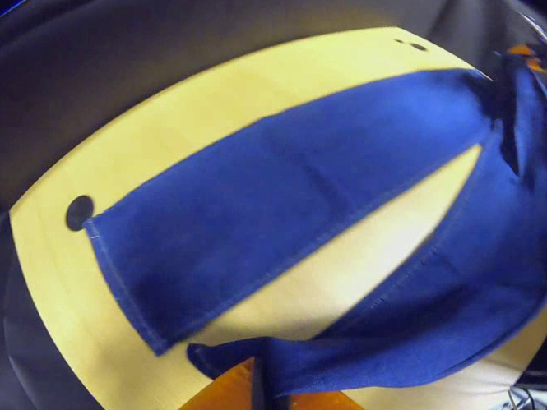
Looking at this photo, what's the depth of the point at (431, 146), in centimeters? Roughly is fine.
35 centimeters or so.
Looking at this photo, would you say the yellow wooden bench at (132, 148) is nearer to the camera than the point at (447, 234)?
Nope
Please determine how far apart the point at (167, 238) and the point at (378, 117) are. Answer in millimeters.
About 364 millimeters apart.
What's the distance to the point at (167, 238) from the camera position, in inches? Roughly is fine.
11 inches.
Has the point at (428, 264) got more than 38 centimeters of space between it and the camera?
Nope
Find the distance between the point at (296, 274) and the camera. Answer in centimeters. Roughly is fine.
The depth is 27 centimeters.
